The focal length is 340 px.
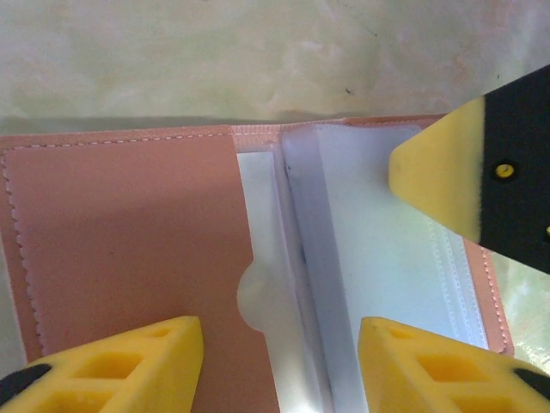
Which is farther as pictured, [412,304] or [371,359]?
[412,304]

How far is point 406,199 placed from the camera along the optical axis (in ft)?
0.342

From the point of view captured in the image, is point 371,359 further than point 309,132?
No

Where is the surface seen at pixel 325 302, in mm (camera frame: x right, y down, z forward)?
(16, 31, 110)

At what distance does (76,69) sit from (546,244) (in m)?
0.127

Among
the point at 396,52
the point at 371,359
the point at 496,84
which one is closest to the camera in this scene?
the point at 371,359

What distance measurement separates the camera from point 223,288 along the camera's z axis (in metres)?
0.100

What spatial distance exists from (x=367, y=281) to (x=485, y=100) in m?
0.061

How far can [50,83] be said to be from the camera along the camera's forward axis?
91mm

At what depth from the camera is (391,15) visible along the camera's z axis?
5.58 inches

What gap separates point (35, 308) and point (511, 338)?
0.589ft

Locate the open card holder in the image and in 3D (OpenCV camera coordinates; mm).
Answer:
(129, 232), at (-38, 7, 87)

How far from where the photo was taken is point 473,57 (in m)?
0.159

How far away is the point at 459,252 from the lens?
0.427ft

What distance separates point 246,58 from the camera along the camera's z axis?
0.114 metres

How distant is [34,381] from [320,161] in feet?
0.279

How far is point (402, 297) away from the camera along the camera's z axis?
4.50 inches

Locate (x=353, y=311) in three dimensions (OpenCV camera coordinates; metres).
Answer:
(0.025, 0.033, 0.106)
